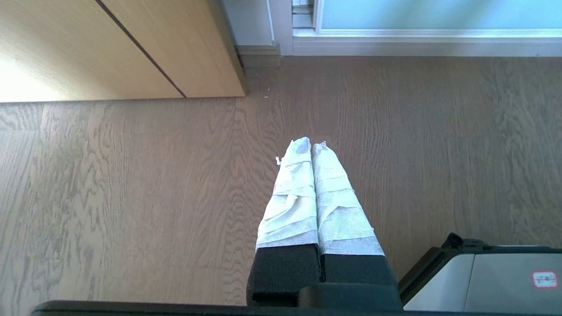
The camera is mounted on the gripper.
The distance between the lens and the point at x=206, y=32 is 47.7 cm.
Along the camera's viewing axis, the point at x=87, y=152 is 72.9 cm out.
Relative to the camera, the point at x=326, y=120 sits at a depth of 72.5 cm.
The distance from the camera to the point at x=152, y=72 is 60.3 cm.
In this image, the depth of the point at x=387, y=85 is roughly 73.8 cm.
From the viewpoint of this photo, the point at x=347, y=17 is 64.9 cm away.
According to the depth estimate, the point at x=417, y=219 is 66.4 cm from the camera.
